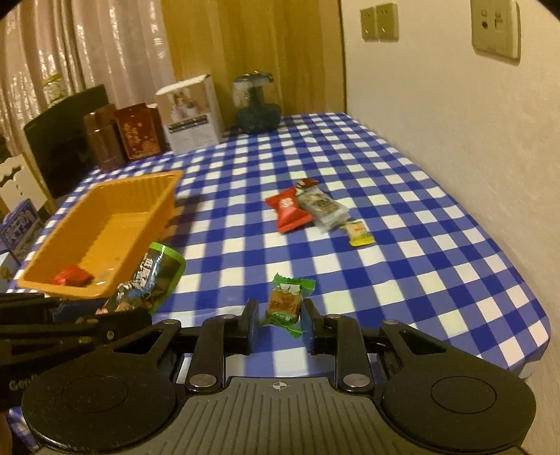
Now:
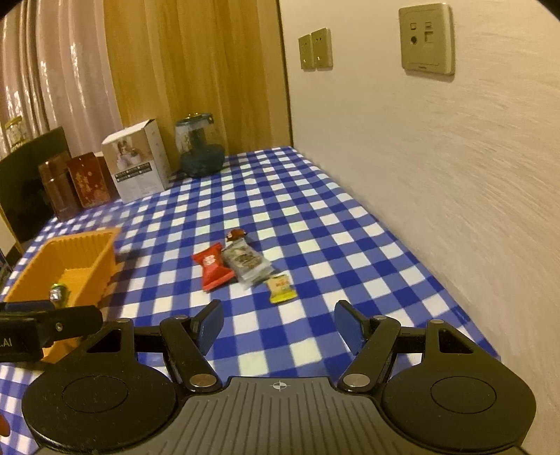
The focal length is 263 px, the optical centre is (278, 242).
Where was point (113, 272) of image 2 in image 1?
[171, 215]
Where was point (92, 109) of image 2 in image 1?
[132, 70]
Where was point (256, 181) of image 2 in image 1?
[315, 140]
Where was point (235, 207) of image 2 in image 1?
[299, 161]
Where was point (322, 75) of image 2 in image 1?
[385, 46]
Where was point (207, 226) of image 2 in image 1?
[273, 176]
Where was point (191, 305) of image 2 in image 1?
[266, 245]
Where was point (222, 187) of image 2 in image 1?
[281, 143]
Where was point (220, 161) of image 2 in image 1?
[277, 120]
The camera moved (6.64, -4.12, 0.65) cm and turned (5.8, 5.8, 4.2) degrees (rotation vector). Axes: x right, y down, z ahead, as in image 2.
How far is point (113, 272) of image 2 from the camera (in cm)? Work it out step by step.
In image 1: (171, 215)
Lens distortion: too large to triangulate
Depth ≈ 38.9 cm
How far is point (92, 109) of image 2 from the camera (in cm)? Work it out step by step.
In image 1: (132, 70)
Lens distortion: too large to triangulate
Depth ≈ 115.8 cm
